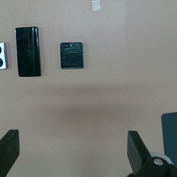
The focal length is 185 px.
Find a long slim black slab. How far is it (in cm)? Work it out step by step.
Position in the image: (28, 51)
Edge pixels: (26, 27), (30, 76)
Span in pixels = sqrt((30 - 26)**2 + (76 - 27)**2) = 49 px
Physical span ~ 15.8 cm
Depth = focal length * physical span / span in pixels = 185 * 15.8 / 49 = 59.7 cm
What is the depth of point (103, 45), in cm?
58.0
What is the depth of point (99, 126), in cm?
61.0
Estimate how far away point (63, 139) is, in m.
0.620
